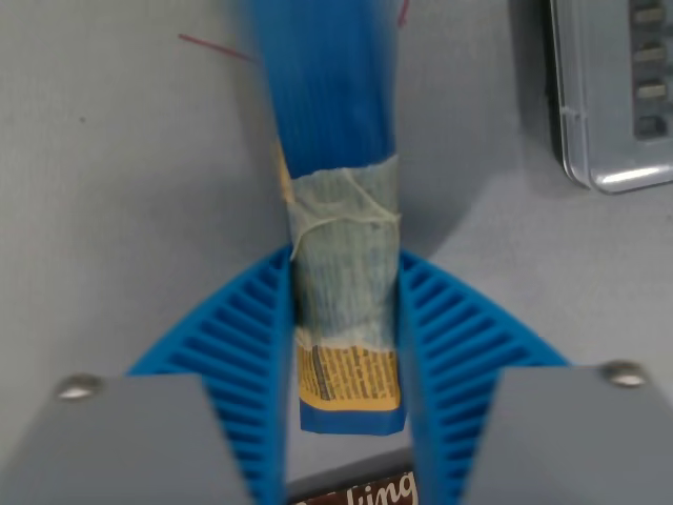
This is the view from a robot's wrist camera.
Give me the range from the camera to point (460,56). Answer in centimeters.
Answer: Depth: 18.1 cm.
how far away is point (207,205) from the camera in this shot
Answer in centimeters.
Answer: The depth is 19.7 cm.
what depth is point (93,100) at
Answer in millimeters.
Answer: Depth: 184 mm.
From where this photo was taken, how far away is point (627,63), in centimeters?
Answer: Roughly 16.8 cm.
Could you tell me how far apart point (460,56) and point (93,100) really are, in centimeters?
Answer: roughly 10.6 cm
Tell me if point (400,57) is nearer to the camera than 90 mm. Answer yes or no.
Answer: No.
